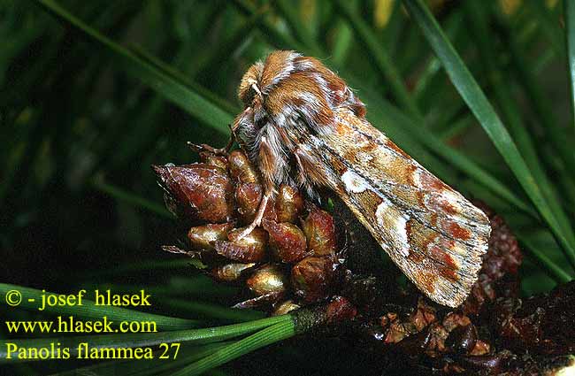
**Question:** Guess the length of the moth. (Unit: inches)
**Answer:** 0.8 in

